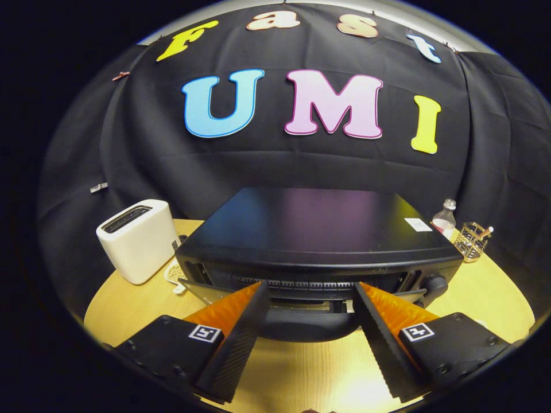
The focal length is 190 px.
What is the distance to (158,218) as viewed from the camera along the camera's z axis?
38.5 centimetres

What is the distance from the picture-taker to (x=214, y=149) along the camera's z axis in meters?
0.63

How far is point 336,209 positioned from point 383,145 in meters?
0.53

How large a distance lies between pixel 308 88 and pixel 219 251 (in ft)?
2.15

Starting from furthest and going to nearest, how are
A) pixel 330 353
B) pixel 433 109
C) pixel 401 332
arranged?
pixel 433 109 → pixel 330 353 → pixel 401 332

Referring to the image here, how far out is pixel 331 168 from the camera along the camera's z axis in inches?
25.26

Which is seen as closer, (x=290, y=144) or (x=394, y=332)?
(x=394, y=332)

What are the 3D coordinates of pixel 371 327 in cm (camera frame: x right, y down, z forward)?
(5.1, 8.0, 7.6)

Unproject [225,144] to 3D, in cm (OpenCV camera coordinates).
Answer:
(-18.6, -25.1, 62.2)

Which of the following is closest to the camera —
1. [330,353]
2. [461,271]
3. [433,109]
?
[330,353]

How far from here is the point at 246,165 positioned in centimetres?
65.1

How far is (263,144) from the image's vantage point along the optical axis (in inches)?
24.39

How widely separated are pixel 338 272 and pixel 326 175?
1.831ft

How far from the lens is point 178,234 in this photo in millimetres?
549

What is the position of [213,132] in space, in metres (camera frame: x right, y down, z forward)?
(-0.232, -0.301, 0.607)

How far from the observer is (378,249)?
0.16m

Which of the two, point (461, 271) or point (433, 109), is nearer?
point (461, 271)

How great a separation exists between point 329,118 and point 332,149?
13.4cm

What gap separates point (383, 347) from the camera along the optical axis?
0.05m

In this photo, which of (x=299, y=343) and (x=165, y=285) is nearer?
(x=299, y=343)

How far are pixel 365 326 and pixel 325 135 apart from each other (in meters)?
0.64

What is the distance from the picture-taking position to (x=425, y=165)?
23.81 inches

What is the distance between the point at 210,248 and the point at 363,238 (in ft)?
0.53
